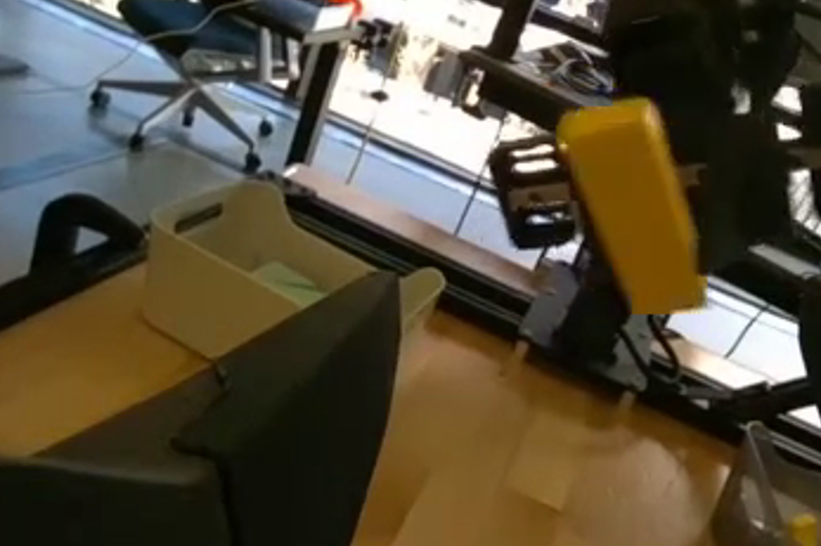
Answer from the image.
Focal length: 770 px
- the yellow block at <616, 145> camera range: 30.4 centimetres
- L/R of the yellow block at <616, 145> w.r.t. gripper: Right
